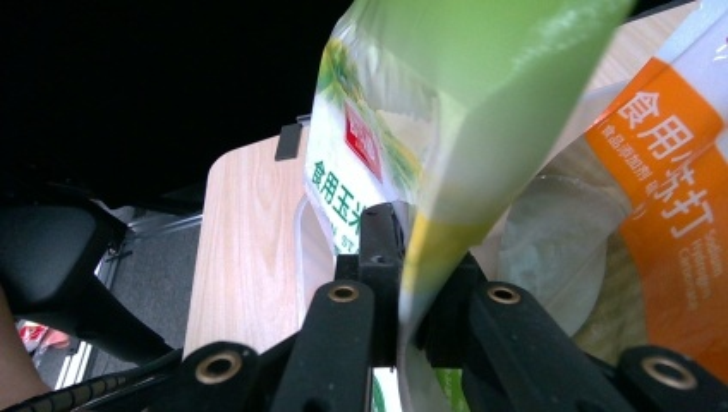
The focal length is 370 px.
<question>The orange-and-white packet at (677,198) — depth?</question>
<answer>11.2cm</answer>
<question>Tell me how far it is between the orange-and-white packet at (677,198) and pixel (721,244).</question>
<answer>2.1cm</answer>
<question>Pixel (316,344) or pixel (545,272), which one's closer?</question>
<answer>pixel (316,344)</answer>
<question>What's the z-distance of pixel (721,244) from the camera?</question>
<answer>9.6cm</answer>
<question>Please tell me the depth of pixel (205,335) as seen from the camera.</question>
<answer>26.9cm</answer>
